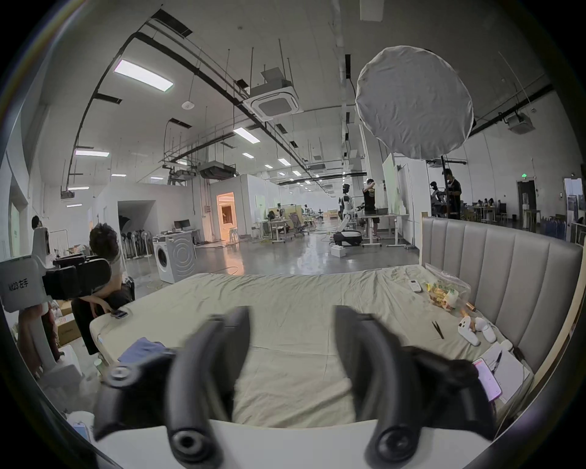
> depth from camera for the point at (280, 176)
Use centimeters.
It's roughly 773.4 centimeters from the lens.
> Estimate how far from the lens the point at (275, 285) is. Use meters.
Depth: 1.104 meters.
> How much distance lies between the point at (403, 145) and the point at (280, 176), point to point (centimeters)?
My estimate is 716.4 centimeters.
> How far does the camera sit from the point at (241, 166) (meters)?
That's 7.555 meters.
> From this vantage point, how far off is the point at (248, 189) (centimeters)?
Maybe 714.2 centimeters.
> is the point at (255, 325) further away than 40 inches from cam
No
